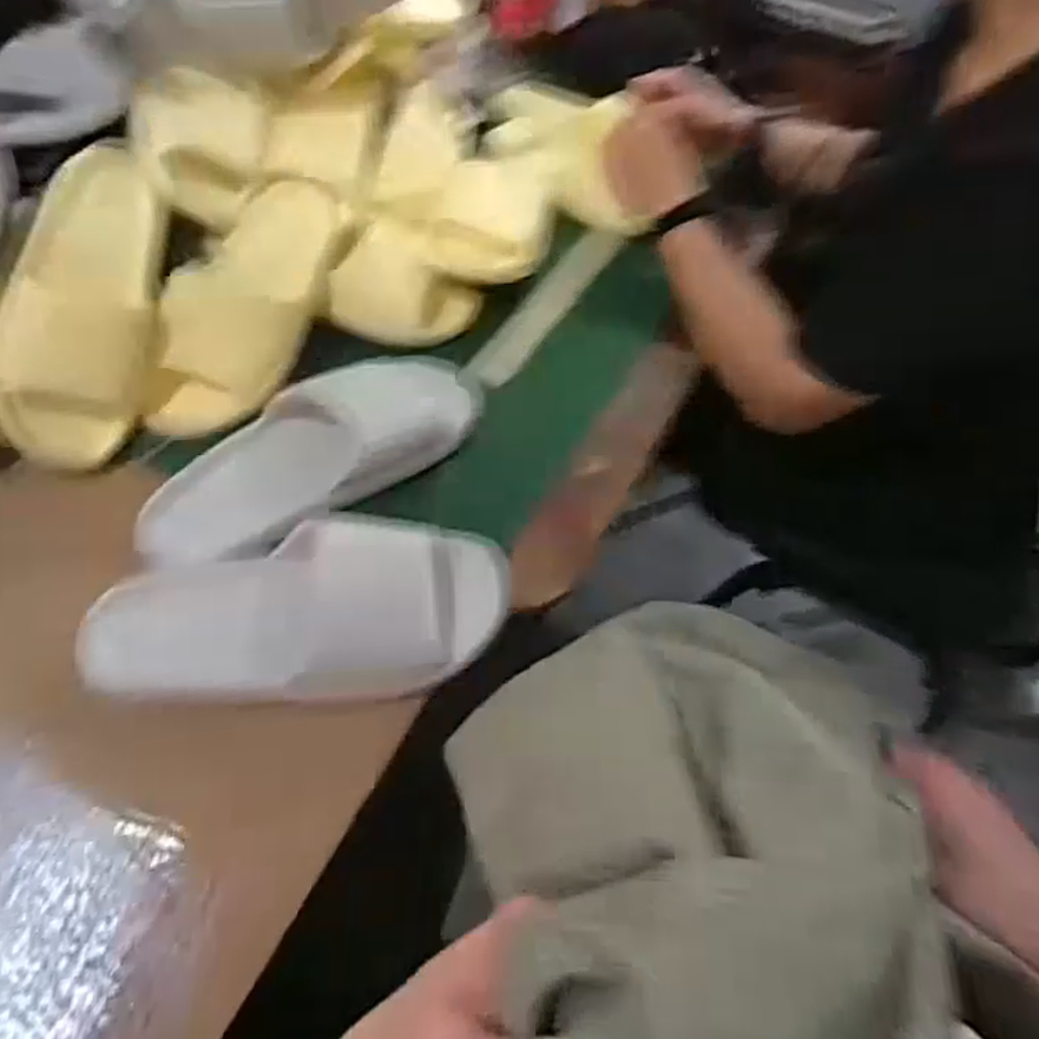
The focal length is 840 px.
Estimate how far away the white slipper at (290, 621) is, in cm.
55.9
